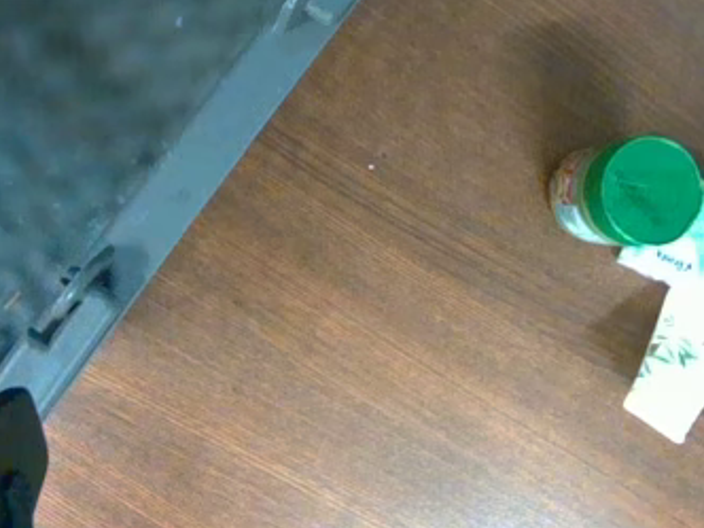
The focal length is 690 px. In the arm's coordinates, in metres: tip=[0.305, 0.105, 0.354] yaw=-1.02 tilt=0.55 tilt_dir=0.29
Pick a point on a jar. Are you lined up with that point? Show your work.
Jar: pixel (628, 189)
Where the gripper would land: (298, 268)
Error right in the image ≈ 0.189 m
Error up in the image ≈ 0.051 m
Image right, in the arm's axes = (cos(yaw), sin(yaw)) = (cos(-1.02), sin(-1.02)) = (0.523, -0.852)
Image up, in the arm's axes = (-sin(yaw), cos(yaw)) = (0.852, 0.523)
Move = error right · image right + error up · image up = 0.189 · (0.523, -0.852) + 0.051 · (0.852, 0.523) = (0.142, -0.134) m
Goal = tip + move = (0.305, 0.105) + (0.142, -0.134) = (0.447, -0.029) m
Length of the move = √(0.142² + (-0.134)²) = 0.195 m
Lined up (within 0.02 m)? 0.195 ≥ 0.02, so no
